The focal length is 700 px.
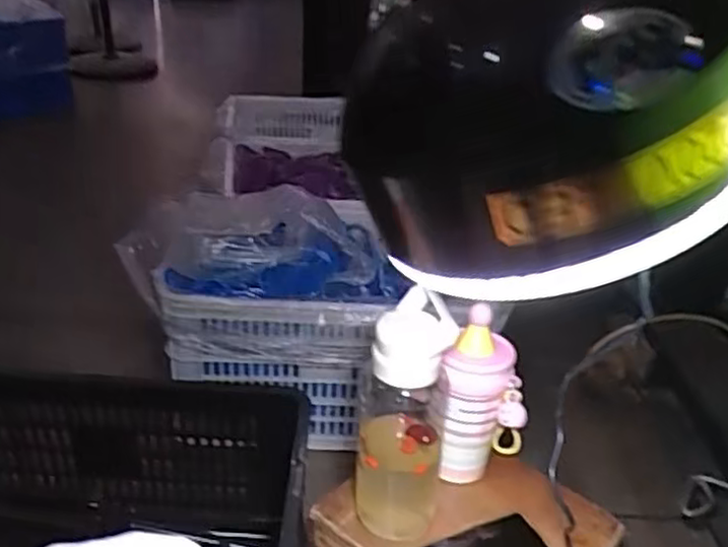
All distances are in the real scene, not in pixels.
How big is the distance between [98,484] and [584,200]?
3.100 ft

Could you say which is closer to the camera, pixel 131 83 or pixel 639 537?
pixel 639 537

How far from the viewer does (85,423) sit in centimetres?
84.9

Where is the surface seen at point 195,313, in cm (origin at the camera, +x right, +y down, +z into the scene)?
(-25.1, 5.9, 102.7)

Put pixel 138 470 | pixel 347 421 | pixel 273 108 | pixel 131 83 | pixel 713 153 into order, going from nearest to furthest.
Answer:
pixel 713 153 < pixel 138 470 < pixel 347 421 < pixel 273 108 < pixel 131 83

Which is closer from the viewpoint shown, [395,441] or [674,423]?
[395,441]

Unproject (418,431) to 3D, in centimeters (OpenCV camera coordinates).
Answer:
(5.8, 17.0, 73.8)

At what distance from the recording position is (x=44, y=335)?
159.7cm

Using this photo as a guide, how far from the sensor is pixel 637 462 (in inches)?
50.43

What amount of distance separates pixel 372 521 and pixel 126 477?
0.37 m

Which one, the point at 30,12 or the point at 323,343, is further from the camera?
the point at 30,12

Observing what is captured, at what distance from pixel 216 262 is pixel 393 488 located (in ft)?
1.44

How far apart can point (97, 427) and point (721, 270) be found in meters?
1.14

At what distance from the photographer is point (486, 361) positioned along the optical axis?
742 mm

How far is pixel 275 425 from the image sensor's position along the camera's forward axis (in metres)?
0.86

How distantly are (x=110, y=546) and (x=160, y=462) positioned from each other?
1.513 ft

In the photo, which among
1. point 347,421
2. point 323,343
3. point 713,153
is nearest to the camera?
point 713,153

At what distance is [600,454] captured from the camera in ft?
4.32

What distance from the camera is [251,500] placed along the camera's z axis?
0.95 m

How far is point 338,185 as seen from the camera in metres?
1.41

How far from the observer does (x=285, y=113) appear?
1.80 m

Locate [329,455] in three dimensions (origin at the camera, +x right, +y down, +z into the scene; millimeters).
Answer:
(-61, 317, 1193)

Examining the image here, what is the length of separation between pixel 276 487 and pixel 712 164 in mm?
884
